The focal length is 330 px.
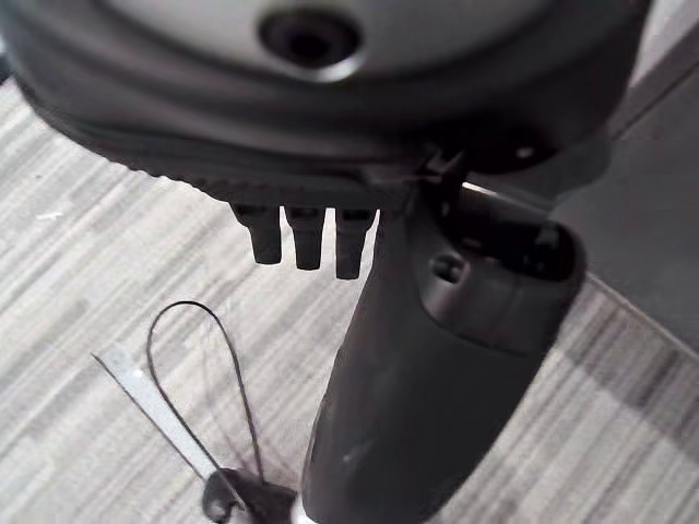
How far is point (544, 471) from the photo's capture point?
20.44 inches

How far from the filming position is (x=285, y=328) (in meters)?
0.577

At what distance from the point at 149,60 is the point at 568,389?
65.9 cm

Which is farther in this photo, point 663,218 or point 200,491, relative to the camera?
point 200,491

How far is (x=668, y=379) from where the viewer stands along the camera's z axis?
53.2cm

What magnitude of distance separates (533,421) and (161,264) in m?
0.696

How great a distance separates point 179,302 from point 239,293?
10.9cm

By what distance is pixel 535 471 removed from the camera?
0.520 meters

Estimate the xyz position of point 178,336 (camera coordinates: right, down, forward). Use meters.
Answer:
(-0.305, 0.111, 0.582)

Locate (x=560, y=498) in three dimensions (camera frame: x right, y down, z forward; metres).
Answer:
(0.326, 0.349, 0.512)

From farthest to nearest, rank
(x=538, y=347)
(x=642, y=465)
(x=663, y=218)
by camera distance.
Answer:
(x=642, y=465) > (x=663, y=218) > (x=538, y=347)

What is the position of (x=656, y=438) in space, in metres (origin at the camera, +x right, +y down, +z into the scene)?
(0.486, 0.262, 0.520)

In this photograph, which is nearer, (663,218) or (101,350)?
(663,218)

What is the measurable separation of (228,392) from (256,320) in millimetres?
128

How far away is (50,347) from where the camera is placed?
1.932 feet

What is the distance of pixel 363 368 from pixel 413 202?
0.066m

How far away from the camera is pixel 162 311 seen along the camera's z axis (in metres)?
0.590

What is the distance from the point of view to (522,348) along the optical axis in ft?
0.218

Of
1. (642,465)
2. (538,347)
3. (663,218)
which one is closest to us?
(538,347)

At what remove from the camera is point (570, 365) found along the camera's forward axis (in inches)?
21.38

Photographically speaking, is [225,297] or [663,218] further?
[225,297]

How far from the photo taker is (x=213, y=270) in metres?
0.601

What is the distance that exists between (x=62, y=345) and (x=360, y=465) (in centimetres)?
69.3
